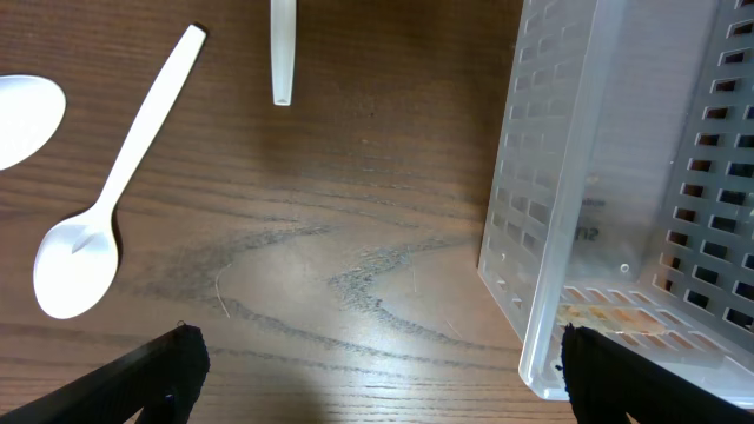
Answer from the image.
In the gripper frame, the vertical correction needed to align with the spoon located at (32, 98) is 4.2 centimetres up.
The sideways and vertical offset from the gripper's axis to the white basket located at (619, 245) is 14.1 centimetres to the right and 4.3 centimetres down.
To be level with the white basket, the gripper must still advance 12.1 centimetres.
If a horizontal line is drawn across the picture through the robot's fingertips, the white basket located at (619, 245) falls above it.
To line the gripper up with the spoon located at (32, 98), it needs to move 16.1 centimetres to the left.
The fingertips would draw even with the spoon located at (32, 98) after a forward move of 11.0 centimetres.
